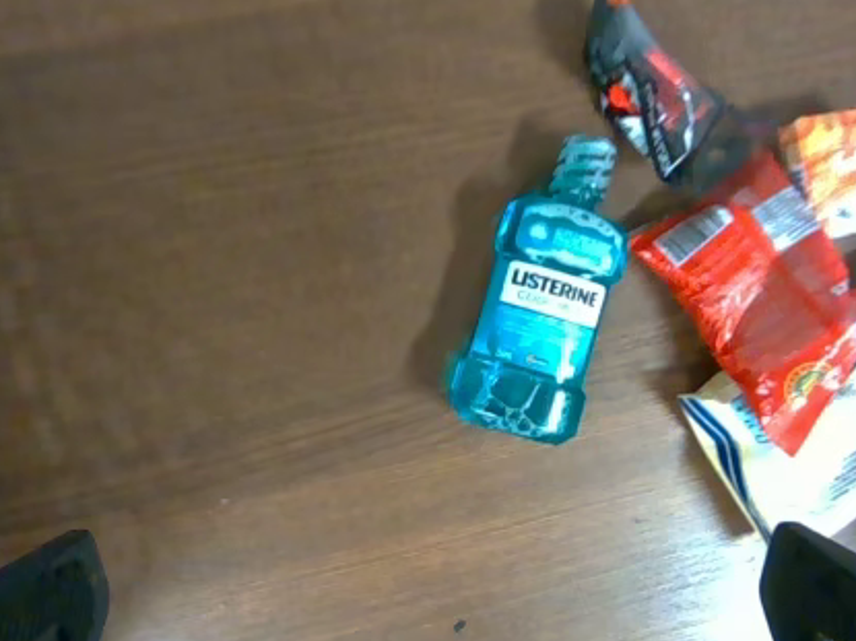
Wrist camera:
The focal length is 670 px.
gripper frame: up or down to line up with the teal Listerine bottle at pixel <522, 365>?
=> Move down.
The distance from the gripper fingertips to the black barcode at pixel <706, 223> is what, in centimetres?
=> Looks like 35 cm.
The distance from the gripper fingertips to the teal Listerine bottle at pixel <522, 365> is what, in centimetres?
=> Looks like 29 cm.
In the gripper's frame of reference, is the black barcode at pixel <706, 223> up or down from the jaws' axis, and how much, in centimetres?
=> Move 5 cm down.
